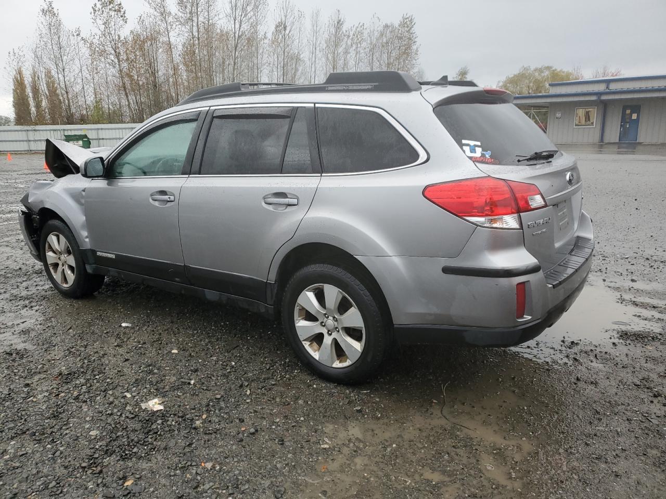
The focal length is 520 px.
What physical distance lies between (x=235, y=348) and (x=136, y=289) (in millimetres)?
1944

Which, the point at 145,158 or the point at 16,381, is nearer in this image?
the point at 16,381

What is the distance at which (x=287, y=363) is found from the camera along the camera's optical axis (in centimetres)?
370

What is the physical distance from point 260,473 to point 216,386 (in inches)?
36.8

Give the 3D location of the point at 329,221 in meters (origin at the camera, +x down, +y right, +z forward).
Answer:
(-0.17, -0.02, 3.10)

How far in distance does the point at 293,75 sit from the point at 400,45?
11063 mm

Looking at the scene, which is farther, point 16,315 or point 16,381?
point 16,315

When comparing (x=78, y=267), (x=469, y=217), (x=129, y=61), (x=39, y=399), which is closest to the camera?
(x=469, y=217)

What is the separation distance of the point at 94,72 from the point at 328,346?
46078 mm

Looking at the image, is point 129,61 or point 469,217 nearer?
point 469,217

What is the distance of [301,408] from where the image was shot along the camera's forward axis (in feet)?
10.2

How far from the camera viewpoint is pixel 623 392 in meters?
3.25

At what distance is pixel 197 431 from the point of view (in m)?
2.87

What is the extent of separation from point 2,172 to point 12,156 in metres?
14.5

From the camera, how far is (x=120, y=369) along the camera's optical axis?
3.59 m

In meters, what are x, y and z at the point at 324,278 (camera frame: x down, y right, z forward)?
(0.18, -0.05, 3.21)

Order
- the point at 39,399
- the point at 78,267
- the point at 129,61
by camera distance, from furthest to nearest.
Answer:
the point at 129,61 > the point at 78,267 > the point at 39,399

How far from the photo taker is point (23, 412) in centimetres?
307

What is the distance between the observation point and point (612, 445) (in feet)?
8.91

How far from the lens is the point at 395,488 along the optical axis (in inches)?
95.6

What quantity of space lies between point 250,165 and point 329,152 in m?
0.65

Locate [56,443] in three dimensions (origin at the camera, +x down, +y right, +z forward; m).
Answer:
(1.03, -1.46, 2.76)

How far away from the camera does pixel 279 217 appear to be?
3357 millimetres
